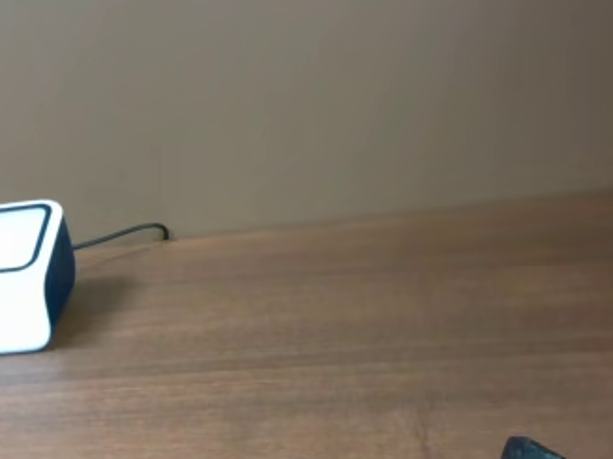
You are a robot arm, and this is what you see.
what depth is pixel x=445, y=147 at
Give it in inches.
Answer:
24.7 in
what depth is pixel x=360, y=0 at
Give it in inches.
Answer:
22.2 in
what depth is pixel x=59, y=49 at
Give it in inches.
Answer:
21.6 in
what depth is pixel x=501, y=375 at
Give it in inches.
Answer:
15.9 in
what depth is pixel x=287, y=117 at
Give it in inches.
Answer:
23.6 in
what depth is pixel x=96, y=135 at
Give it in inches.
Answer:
23.1 in
